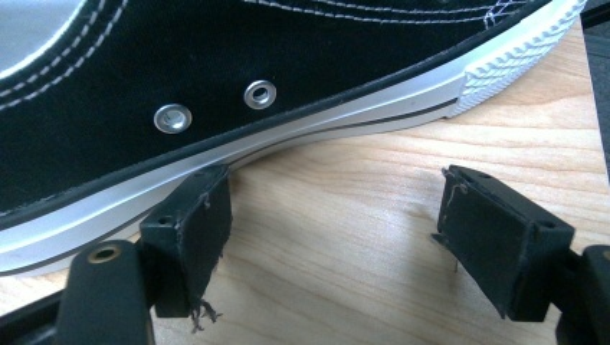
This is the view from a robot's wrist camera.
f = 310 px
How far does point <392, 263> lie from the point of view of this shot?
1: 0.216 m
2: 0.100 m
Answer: 2
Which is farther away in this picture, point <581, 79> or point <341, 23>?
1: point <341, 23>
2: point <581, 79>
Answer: 2
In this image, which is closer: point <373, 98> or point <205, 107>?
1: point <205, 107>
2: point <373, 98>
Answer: 1
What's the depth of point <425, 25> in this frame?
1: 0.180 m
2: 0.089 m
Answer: 2
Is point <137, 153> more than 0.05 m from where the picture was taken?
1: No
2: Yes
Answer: 2
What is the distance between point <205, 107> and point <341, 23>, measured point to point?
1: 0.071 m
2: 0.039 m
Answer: 2
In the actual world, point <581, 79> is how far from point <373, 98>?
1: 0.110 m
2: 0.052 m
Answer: 1
